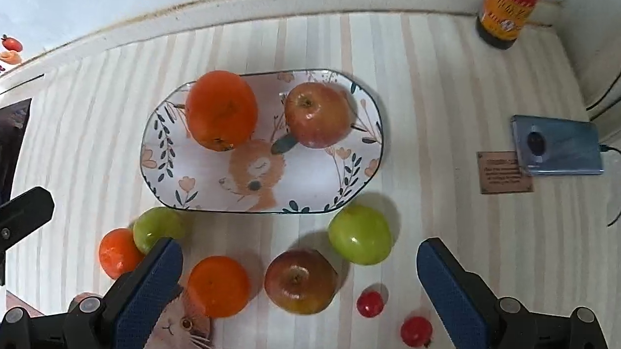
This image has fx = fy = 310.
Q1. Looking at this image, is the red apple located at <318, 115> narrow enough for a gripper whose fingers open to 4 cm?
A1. Nope

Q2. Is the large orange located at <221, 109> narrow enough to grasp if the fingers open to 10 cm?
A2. Yep

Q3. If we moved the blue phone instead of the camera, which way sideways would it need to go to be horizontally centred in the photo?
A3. left

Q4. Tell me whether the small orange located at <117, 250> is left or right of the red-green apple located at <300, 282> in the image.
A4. left

